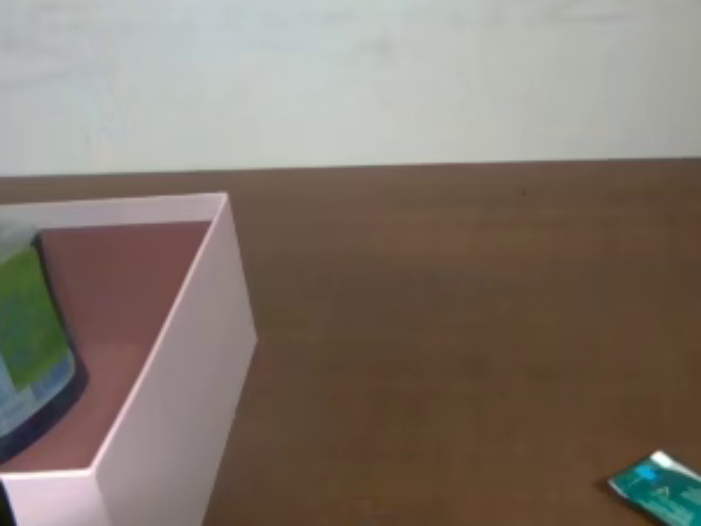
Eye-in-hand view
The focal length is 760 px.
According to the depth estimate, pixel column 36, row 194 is 25.9 in from the camera.
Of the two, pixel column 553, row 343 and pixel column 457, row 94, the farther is pixel column 457, row 94.
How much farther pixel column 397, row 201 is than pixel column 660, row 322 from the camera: 6.5 in.
